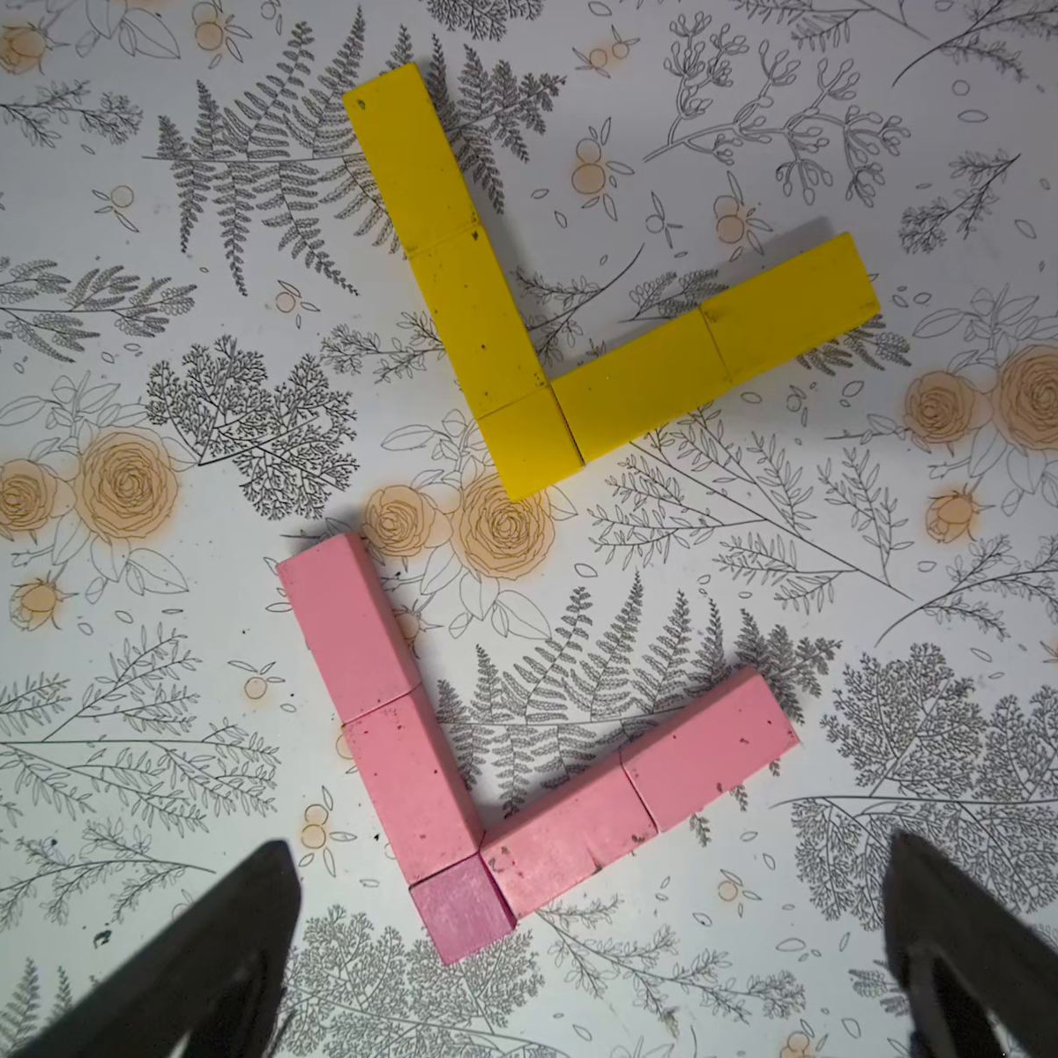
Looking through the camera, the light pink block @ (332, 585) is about 0.220 meters away.
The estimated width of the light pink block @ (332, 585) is 0.032 meters.
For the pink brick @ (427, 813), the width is 0.033 meters.
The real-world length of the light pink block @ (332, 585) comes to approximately 0.060 meters.
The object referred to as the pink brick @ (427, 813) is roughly 0.061 meters long.
